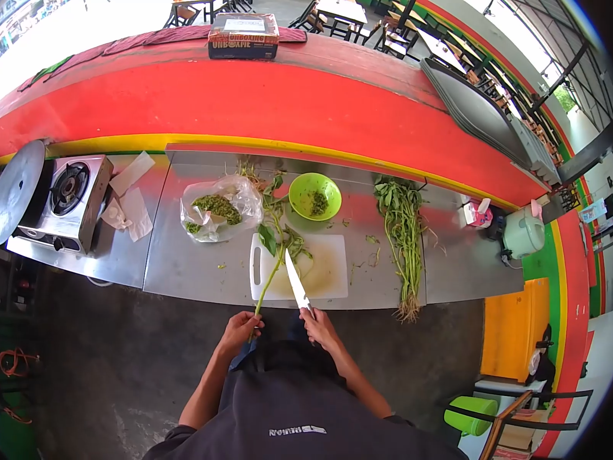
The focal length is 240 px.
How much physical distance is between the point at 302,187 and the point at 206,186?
13.55 inches

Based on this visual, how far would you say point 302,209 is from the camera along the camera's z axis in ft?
2.593

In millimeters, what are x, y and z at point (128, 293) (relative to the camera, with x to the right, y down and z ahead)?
(-1176, 429, 1187)

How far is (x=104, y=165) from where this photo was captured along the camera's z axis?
23.52 inches

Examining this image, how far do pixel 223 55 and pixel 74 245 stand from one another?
2.533ft

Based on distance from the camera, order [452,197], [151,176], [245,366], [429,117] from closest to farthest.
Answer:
1. [245,366]
2. [429,117]
3. [151,176]
4. [452,197]

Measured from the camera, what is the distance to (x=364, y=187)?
914mm

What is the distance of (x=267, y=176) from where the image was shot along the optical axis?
81.9 centimetres

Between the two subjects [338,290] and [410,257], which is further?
[410,257]

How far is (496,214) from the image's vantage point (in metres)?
0.966

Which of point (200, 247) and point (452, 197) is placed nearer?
point (200, 247)

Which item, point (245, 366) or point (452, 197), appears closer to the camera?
point (245, 366)

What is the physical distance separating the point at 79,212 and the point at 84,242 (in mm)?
105

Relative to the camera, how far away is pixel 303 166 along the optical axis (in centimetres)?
88.7

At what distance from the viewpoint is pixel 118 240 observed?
62.0 centimetres

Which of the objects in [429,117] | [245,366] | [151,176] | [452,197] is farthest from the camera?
[452,197]

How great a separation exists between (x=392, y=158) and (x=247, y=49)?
24.35 inches

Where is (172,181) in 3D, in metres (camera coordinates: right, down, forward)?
(-0.487, -0.181, 0.743)

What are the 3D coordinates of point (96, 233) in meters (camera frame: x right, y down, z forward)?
(-0.755, 0.011, 0.594)

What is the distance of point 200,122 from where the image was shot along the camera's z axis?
2.104 feet

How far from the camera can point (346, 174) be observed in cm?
91.1

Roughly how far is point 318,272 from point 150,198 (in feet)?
2.099

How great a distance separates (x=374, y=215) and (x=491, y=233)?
782mm
